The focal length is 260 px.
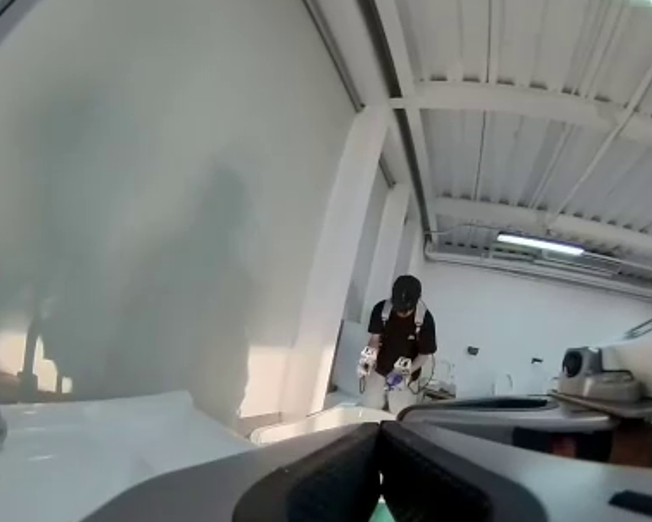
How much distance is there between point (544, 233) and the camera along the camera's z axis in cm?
253.7

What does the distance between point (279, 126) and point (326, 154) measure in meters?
0.40

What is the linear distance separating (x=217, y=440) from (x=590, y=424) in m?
0.66

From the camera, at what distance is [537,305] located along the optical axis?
303.7 centimetres

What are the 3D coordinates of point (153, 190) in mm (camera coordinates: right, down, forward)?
(-467, -198, 666)

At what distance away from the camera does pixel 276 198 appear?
3.656 feet

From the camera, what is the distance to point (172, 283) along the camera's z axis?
0.74 meters

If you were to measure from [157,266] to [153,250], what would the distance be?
44mm

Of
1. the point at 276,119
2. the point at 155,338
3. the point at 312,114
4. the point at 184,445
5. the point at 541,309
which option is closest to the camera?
the point at 184,445

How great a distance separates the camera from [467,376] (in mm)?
3178

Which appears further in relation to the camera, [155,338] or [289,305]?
[289,305]

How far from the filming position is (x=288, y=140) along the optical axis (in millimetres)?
1121

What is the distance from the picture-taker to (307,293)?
139.0 centimetres

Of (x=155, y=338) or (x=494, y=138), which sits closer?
(x=155, y=338)

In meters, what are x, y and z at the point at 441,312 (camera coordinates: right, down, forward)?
(1.714, 0.752, 3.559)

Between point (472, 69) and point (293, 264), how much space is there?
1.63 m

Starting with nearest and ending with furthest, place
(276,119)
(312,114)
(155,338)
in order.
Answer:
(155,338) < (276,119) < (312,114)

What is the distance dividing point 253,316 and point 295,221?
0.48 m

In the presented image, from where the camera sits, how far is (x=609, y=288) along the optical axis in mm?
2424

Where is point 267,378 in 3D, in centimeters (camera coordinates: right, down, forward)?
(-29.3, 54.5, 116.2)

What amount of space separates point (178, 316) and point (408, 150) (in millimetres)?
2164

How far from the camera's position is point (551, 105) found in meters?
1.15

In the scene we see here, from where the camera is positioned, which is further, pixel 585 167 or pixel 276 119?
pixel 585 167
